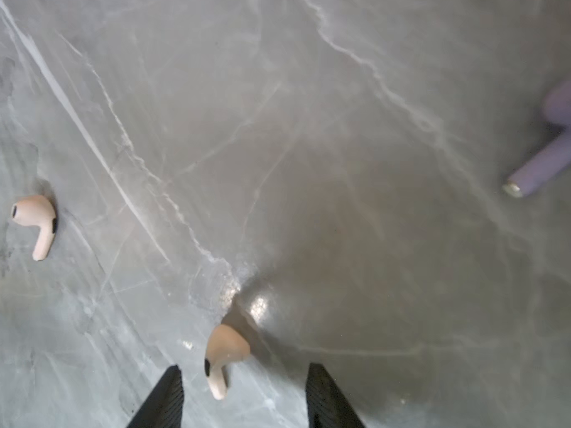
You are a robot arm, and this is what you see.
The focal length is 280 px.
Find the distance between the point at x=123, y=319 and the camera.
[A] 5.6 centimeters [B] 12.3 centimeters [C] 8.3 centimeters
B
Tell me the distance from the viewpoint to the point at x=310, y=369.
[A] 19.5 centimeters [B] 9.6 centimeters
B
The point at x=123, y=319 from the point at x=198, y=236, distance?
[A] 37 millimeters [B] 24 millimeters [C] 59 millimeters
C
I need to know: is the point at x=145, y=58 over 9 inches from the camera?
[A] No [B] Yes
A
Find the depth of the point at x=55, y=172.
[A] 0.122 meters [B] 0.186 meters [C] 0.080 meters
A
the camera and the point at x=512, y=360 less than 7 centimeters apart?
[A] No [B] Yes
A
